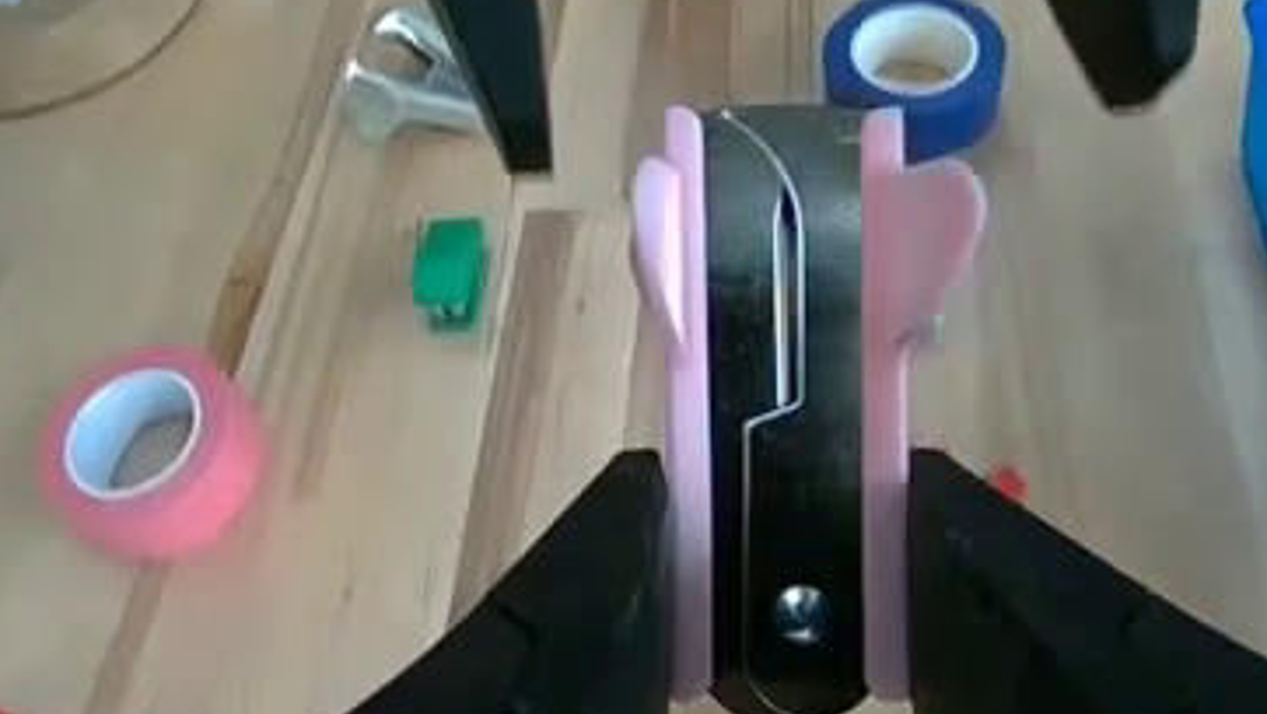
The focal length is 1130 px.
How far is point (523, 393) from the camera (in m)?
0.362
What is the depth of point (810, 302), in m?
0.103
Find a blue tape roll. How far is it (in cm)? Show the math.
Pixel: (925, 26)
Endpoints: (845, 11), (992, 119)
Span in the image = √((992 - 845)² + (119 - 11)²) = 182 px
Real span ≈ 6.5 cm
Depth = focal length · real span / span in the image = 1130 · 6.5 / 182 = 40.4 cm
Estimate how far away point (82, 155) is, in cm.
44.6
